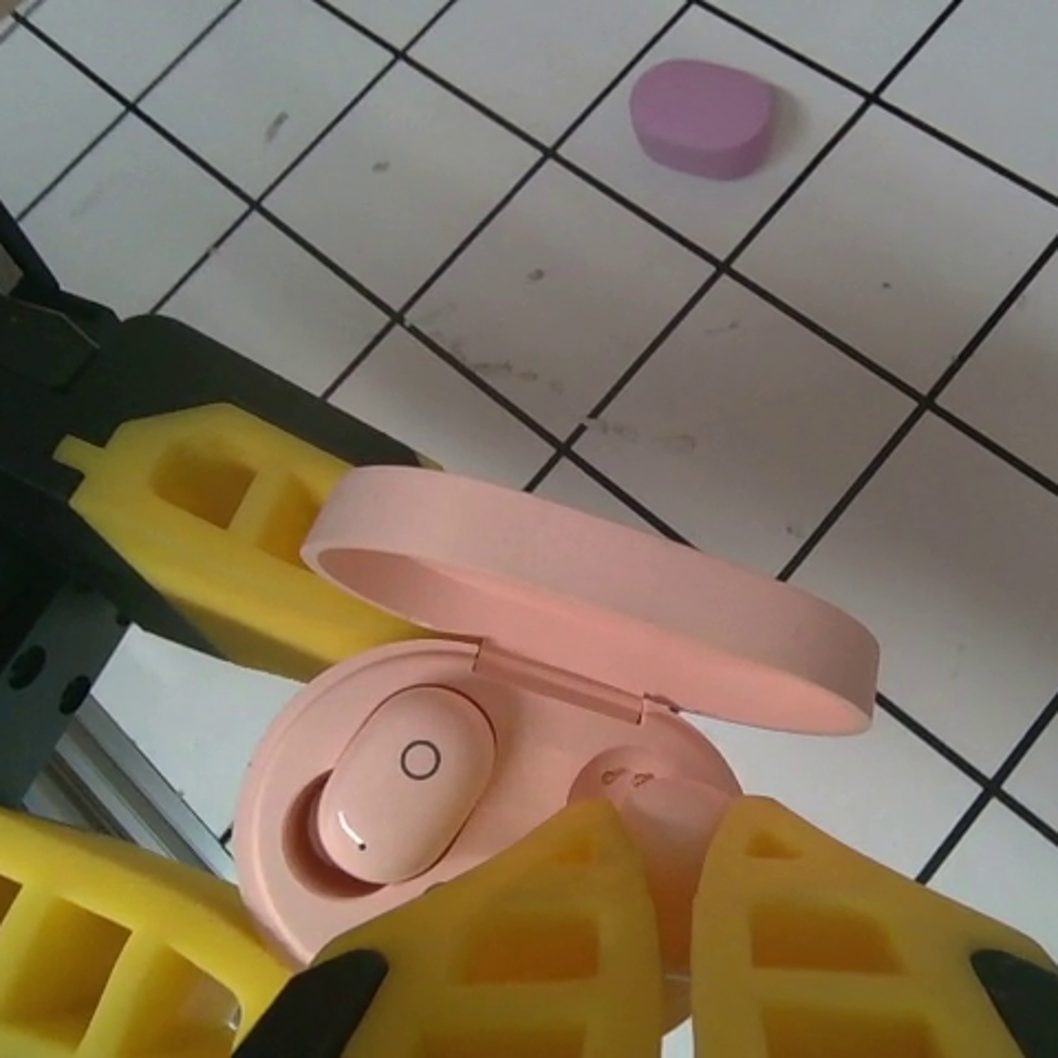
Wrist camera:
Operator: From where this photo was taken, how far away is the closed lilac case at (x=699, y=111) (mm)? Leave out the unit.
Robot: 350
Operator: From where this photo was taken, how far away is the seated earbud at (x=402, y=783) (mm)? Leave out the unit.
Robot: 89
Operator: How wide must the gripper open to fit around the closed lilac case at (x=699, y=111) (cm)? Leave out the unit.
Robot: 6.2
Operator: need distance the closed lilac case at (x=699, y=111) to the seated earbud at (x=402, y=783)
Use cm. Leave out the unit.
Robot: 33.1
